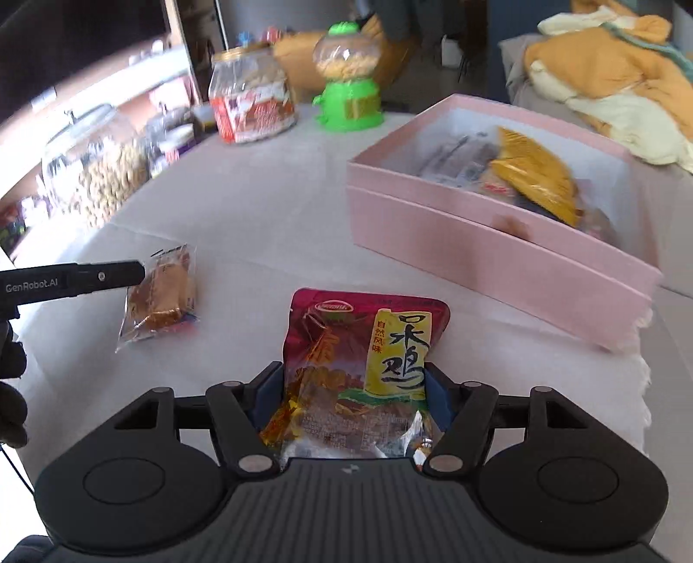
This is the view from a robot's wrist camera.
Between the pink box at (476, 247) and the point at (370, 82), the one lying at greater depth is the point at (370, 82).
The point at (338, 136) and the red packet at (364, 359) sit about 34.0cm from each other.
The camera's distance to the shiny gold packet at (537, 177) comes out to 20.2cm.
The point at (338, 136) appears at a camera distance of 38.3cm.
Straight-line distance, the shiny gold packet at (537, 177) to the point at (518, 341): 12.6cm.
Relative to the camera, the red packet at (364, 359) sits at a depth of 13.1cm.
